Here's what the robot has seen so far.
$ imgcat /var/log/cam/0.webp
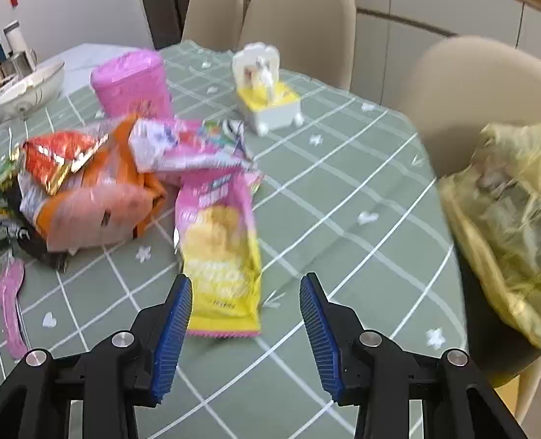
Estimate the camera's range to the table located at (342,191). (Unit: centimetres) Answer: It's 25.0 centimeters away.
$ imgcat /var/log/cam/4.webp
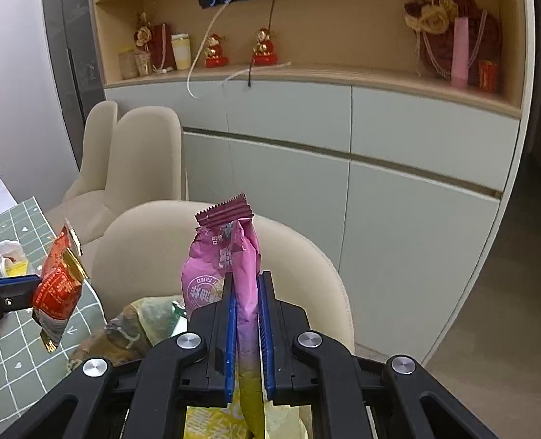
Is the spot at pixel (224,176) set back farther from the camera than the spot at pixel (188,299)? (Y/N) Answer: Y
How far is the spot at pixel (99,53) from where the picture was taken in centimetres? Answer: I'd estimate 115.2 centimeters.
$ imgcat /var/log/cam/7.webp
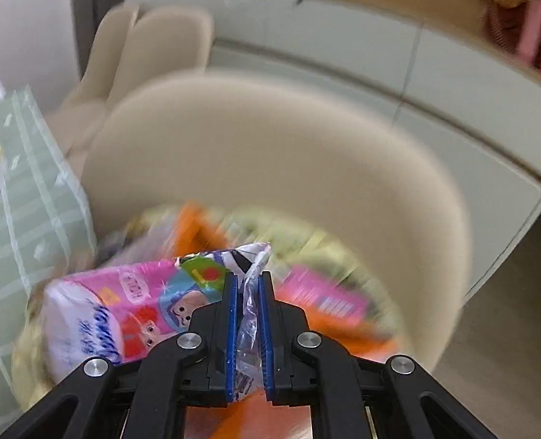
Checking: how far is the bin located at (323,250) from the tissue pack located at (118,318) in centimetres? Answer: It comes to 15.0 centimeters.
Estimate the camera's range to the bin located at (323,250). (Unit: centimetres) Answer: The depth is 22.0 centimeters.
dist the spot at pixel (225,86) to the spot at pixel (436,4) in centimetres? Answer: That's roughly 83.3 centimeters.
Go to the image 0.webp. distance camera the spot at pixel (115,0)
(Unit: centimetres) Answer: 139.0 centimeters, roughly.
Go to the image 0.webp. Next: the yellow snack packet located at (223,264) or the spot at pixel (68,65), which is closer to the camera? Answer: The yellow snack packet located at (223,264), it seems.
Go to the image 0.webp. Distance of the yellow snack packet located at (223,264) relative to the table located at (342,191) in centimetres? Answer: Looks like 11.9 centimeters.
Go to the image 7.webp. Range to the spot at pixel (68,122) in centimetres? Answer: Its depth is about 95.8 centimeters.
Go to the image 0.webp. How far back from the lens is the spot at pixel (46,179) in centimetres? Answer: I'd estimate 19.0 centimeters.
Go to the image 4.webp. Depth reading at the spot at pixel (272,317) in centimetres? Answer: Roughly 9.0 centimeters from the viewpoint.
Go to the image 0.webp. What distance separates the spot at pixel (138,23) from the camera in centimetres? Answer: Approximately 160.7 centimeters.
